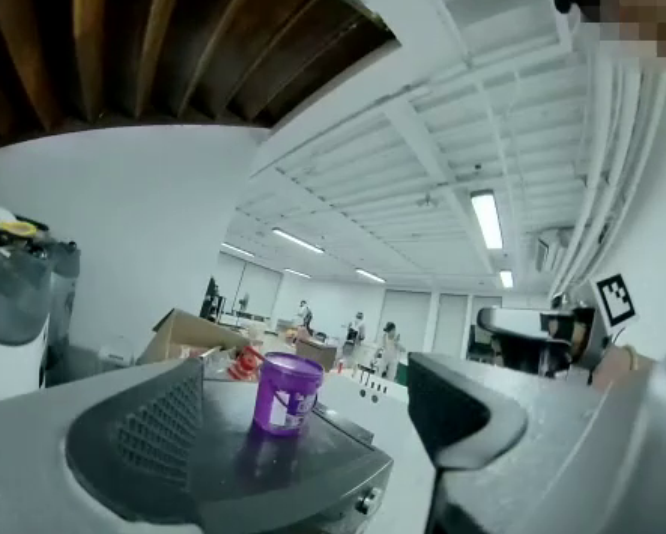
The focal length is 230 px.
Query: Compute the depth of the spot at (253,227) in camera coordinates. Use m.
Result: 4.81 meters
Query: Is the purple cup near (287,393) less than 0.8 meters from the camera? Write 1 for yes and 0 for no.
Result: 1
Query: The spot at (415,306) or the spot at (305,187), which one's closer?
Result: The spot at (305,187)
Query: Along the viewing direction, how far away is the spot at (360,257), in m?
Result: 5.49 meters
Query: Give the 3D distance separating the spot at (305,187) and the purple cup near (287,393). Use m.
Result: 2.86 meters
